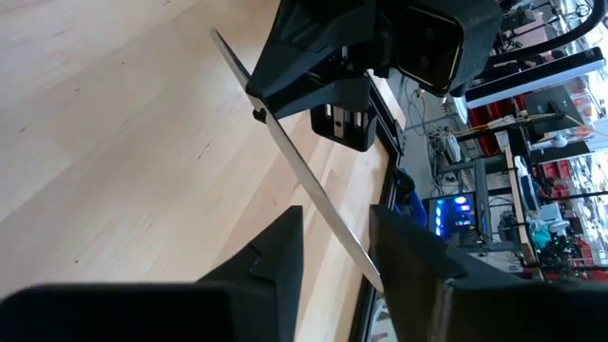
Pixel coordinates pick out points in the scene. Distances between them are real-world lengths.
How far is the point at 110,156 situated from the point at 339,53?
19.1 centimetres

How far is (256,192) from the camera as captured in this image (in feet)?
1.15

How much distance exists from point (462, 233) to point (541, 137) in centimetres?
179.3

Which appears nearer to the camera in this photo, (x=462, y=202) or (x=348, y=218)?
(x=348, y=218)

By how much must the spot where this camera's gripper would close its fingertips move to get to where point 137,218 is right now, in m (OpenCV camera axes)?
(-0.142, 0.021, 0.136)

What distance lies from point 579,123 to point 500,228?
1591mm

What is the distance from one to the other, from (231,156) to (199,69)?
0.322 feet

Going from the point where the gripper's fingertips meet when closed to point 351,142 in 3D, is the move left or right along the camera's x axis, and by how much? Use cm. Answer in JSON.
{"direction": "right", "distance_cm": 3.1}

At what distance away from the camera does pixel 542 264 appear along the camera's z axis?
283.4 centimetres

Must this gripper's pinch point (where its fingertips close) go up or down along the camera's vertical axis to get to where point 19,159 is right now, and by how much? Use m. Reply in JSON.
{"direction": "up", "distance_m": 0.025}

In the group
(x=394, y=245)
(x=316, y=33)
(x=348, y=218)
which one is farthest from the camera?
(x=348, y=218)

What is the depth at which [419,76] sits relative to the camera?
199 mm

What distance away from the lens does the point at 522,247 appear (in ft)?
9.14

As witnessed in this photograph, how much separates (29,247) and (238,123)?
217mm

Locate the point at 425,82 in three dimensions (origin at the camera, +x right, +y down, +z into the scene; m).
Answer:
(0.080, -0.056, 0.199)

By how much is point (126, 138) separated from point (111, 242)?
8.4cm

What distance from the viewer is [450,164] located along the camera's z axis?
4053mm

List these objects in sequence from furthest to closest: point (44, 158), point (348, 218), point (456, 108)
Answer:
point (456, 108)
point (348, 218)
point (44, 158)

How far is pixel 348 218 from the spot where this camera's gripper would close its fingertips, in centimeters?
39.1

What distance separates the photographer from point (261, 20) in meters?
0.43

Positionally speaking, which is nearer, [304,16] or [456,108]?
[304,16]

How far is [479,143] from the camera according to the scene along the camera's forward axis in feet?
15.03

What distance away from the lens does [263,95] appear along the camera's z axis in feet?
0.52

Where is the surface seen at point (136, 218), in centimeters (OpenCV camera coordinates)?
(-13.2, 4.0, 24.4)

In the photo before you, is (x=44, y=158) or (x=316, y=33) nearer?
(x=316, y=33)

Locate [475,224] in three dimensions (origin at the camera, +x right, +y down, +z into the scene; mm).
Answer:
(1644, 526, 2899)

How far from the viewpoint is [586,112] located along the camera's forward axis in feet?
11.69
